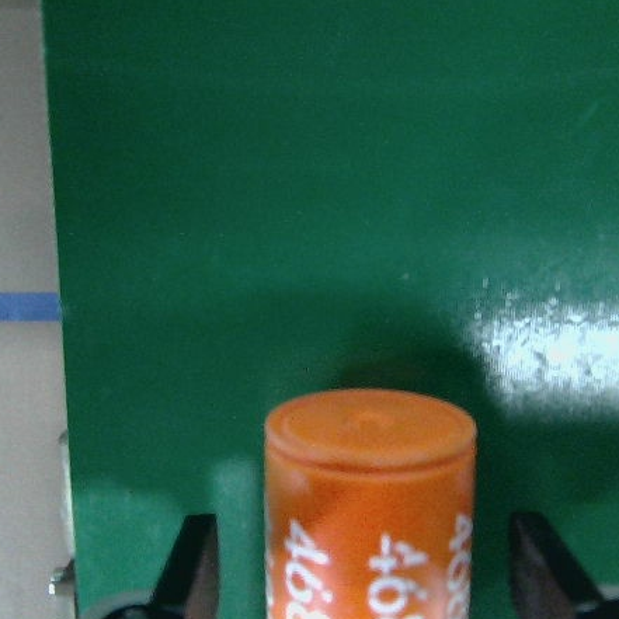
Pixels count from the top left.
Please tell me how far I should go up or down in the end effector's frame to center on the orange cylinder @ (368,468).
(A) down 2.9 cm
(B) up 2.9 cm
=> B
